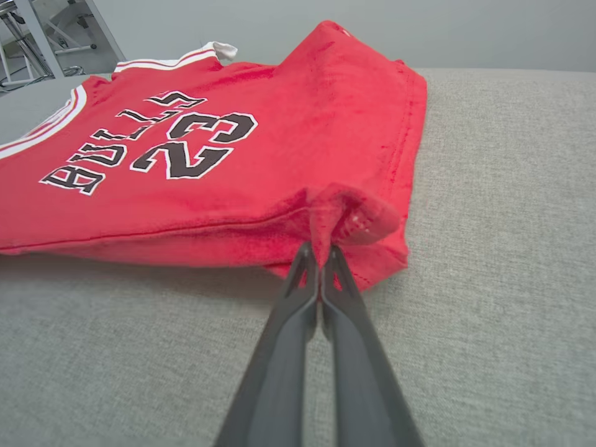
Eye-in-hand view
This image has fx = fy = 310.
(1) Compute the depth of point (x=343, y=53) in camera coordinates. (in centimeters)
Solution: 25.9 centimeters.
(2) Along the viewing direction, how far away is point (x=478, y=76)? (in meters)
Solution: 0.284 meters.
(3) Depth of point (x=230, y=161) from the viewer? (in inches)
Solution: 8.6 inches.
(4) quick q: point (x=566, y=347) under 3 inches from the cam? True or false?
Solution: False.
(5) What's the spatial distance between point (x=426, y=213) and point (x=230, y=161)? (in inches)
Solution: 5.4 inches.
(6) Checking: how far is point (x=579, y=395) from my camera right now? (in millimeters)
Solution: 112 millimeters.
